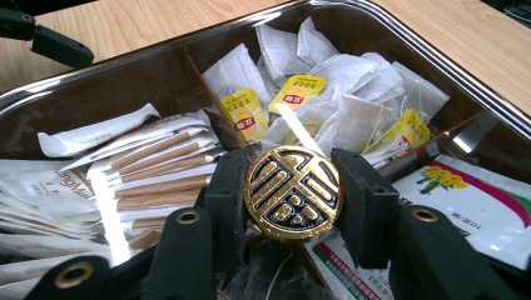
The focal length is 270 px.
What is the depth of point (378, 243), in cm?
7.1
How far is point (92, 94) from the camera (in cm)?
16.0
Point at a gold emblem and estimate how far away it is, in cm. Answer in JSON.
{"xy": [293, 203], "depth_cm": 7.1}
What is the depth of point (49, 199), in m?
0.13
